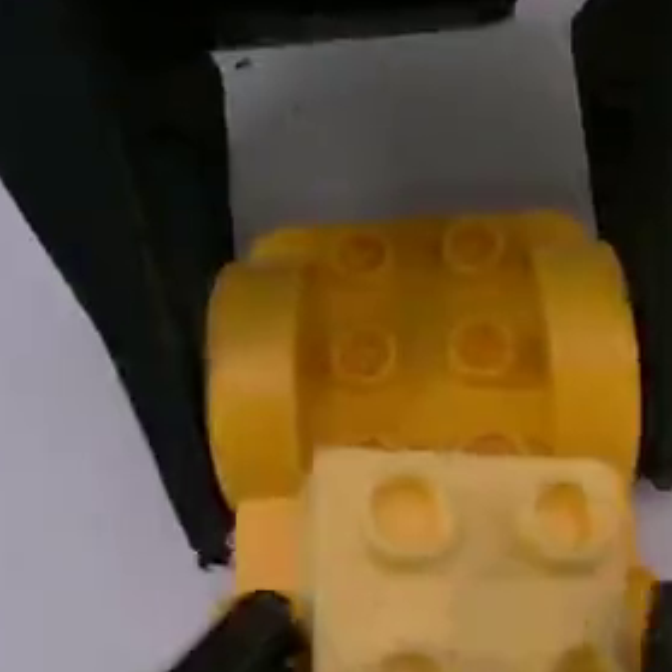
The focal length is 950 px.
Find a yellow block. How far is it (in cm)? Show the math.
Location: (475, 336)
Edges: (209, 371), (634, 339)
Apparent size = √((634 − 209)² + (371 − 339)²) = 426 px
True size ≈ 5.3 cm
Depth = focal length × true size / apparent size = 950 × 5.3 / 426 = 11.8 cm
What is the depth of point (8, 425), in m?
0.15
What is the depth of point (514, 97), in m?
0.18
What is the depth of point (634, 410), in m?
0.12
